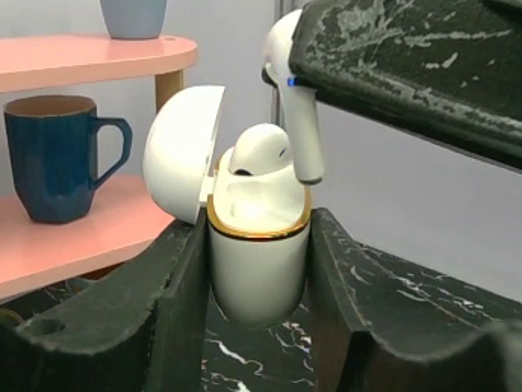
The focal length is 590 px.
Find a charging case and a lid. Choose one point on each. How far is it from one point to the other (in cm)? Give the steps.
Charging case: at (259, 212), depth ~ 12.0 cm
Lid: at (179, 149), depth ~ 12.0 cm
Difference in the image plane ~ 2.1 cm
Depth difference = 12.0 - 12.0 = 0.0 cm
Distance = sqrt(difference in the image plane**2 + depth difference**2) = sqrt(2.1**2 + 0.0**2) = 2.1 cm
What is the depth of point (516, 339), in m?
0.034
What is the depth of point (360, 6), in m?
0.098
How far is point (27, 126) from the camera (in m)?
0.519
